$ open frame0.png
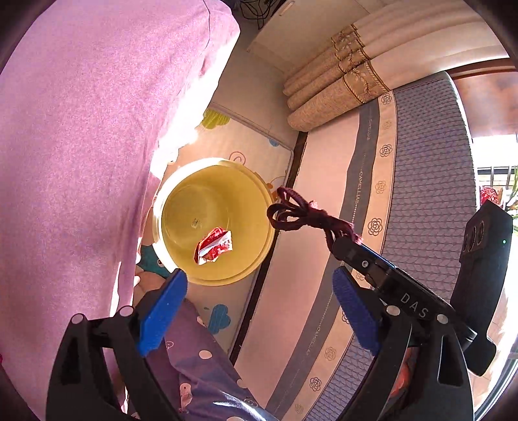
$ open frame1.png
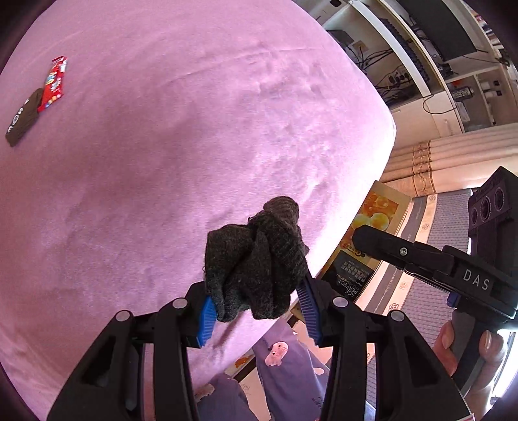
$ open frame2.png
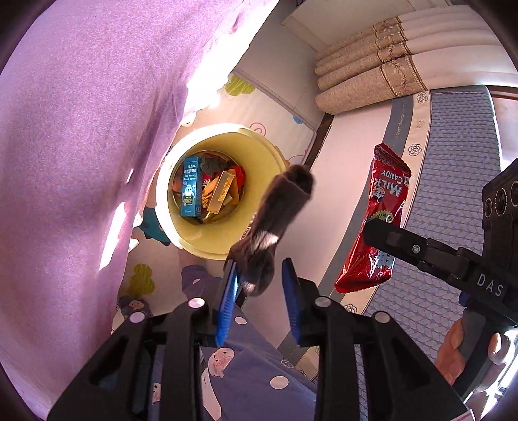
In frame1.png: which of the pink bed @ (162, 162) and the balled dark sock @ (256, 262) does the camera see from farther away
pink bed
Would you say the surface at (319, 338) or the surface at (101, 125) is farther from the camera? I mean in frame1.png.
surface at (101, 125)
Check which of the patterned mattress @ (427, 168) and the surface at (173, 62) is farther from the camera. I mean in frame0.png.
patterned mattress @ (427, 168)
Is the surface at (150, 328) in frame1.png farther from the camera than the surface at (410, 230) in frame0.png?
No
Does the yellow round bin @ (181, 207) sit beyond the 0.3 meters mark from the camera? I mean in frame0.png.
Yes
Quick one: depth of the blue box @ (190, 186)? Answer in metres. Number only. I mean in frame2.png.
0.547
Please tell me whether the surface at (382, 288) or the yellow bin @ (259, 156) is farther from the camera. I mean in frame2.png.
yellow bin @ (259, 156)
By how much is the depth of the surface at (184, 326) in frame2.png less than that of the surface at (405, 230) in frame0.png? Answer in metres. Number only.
0.252
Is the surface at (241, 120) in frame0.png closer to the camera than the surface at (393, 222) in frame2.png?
No
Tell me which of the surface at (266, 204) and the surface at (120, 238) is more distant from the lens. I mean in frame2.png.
surface at (120, 238)
